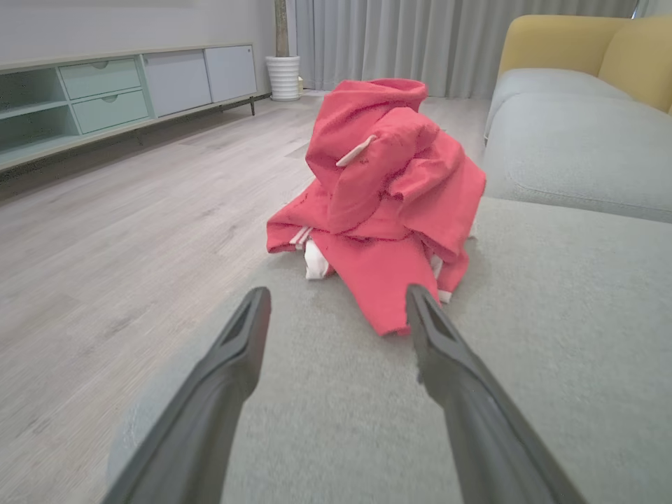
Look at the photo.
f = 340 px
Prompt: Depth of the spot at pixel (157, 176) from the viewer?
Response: 1.619 meters.

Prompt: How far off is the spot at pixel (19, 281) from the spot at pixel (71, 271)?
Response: 0.139 meters.

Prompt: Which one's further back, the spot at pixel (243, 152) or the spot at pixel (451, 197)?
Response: The spot at pixel (243, 152).

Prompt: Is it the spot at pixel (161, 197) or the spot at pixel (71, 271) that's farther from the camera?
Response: The spot at pixel (161, 197).

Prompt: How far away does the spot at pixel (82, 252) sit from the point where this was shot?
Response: 1.060 meters.

